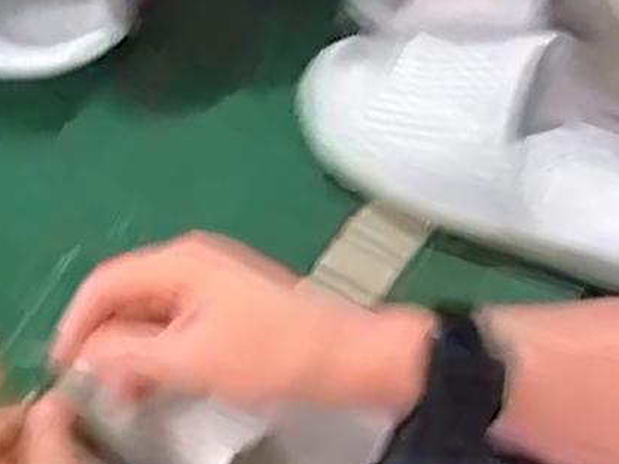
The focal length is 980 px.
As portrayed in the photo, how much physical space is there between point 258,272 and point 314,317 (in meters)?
0.031

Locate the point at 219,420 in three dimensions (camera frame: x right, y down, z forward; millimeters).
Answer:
(-40, 84, 437)

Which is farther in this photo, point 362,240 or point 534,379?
point 362,240

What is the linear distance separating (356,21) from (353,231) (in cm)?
15.7

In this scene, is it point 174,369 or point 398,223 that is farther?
point 398,223

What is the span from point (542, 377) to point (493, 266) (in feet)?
0.447

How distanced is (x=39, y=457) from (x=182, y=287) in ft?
0.304

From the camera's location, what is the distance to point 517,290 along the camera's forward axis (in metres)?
0.559

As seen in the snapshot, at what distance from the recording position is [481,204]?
556 mm

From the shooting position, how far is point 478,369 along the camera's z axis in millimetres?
424

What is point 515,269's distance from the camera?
0.558 metres

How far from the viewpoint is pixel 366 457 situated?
1.427ft

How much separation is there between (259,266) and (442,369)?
0.087 m

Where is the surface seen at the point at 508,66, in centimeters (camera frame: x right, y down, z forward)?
(10.7, -9.1, 56.6)

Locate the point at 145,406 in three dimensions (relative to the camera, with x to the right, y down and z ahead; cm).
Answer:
(-7.5, 8.0, 44.1)

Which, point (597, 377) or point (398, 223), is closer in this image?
point (597, 377)

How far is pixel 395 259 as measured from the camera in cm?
55.5

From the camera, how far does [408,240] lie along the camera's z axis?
564 mm

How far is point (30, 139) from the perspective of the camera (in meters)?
0.635

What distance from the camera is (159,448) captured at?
44.4 centimetres

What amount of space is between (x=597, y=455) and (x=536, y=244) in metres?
0.147
